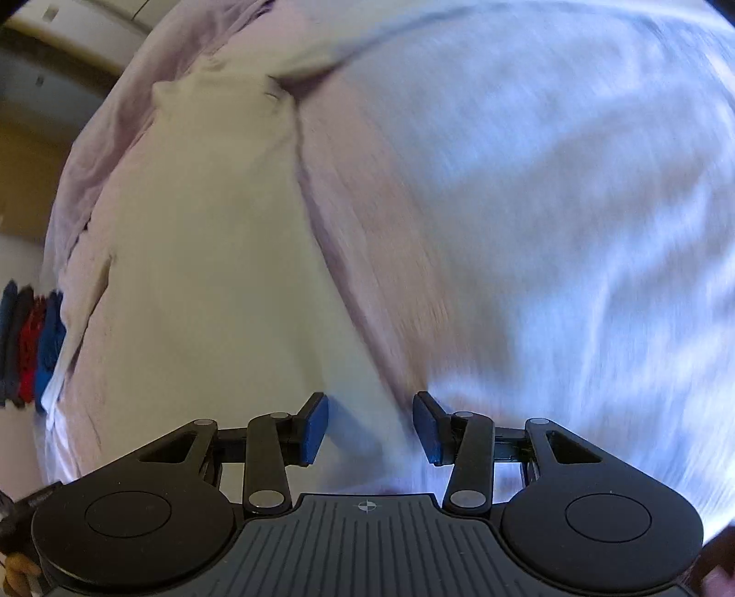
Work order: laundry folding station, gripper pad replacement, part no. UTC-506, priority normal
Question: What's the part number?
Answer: UTC-506

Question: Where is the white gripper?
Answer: The gripper at the bottom is black, not white.

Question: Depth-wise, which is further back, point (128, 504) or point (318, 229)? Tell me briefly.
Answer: That would be point (318, 229).

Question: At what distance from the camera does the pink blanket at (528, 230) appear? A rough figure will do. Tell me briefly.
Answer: 14 cm or so.

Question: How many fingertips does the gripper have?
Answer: Two

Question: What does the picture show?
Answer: A gripper is above a pale piece of cloth spread on pink and bluish-white fabric, with folded cloths off to the left.

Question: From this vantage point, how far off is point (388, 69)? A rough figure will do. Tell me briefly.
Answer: 20 cm or so.

